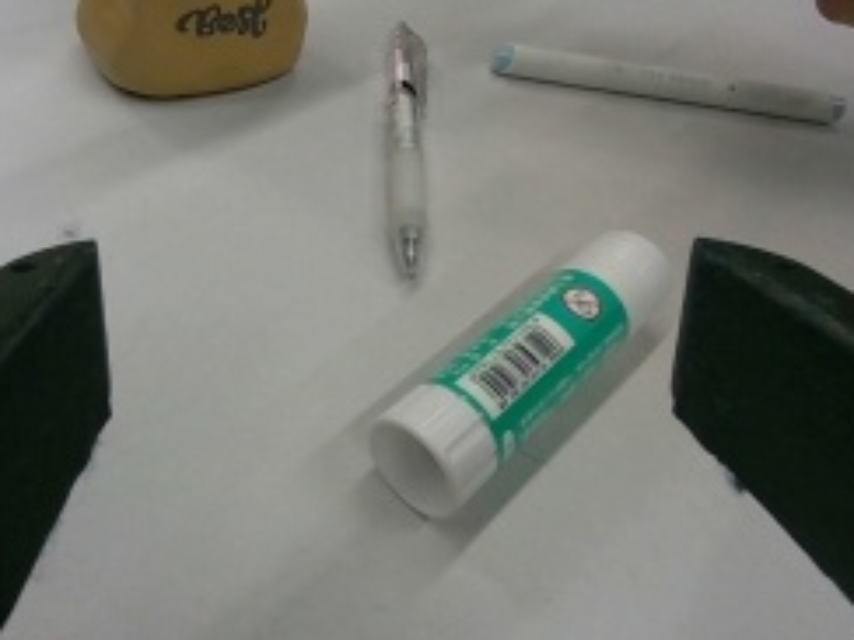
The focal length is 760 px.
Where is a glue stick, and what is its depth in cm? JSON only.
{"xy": [453, 428], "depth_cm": 15.7}
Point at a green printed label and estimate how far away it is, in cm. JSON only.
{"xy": [516, 375], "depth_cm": 16.9}
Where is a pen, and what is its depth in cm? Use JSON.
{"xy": [565, 68], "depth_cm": 31.2}
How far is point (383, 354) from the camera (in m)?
0.201
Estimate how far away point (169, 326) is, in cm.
19.9
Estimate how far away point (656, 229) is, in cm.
25.5
